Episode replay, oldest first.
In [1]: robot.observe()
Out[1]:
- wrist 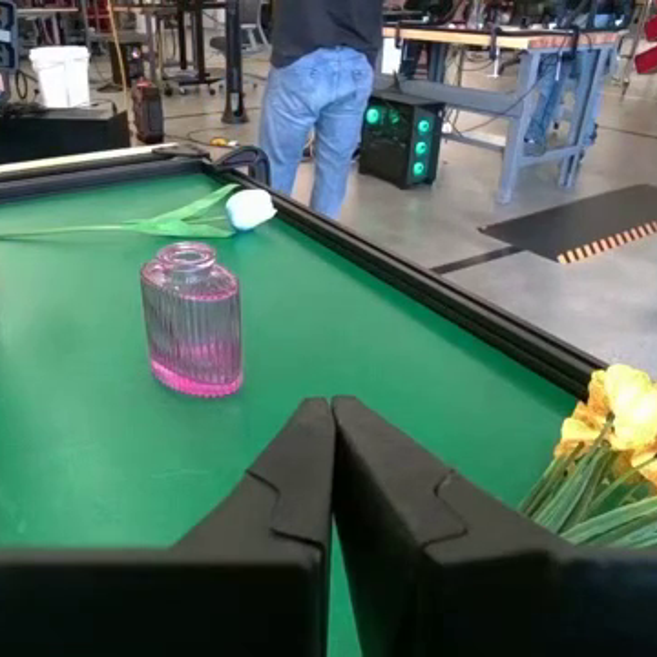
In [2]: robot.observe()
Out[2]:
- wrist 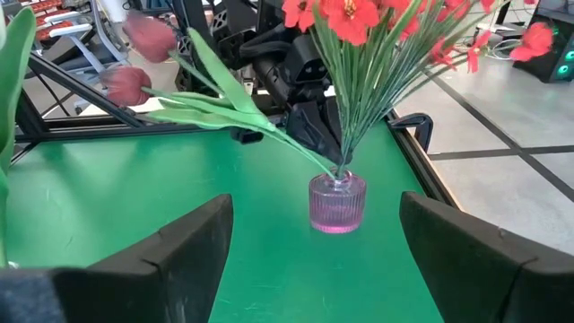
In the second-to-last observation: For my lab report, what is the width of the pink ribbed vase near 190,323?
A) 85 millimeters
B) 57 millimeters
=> B
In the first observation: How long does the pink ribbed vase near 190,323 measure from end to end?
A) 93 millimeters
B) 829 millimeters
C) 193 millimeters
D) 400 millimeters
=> A
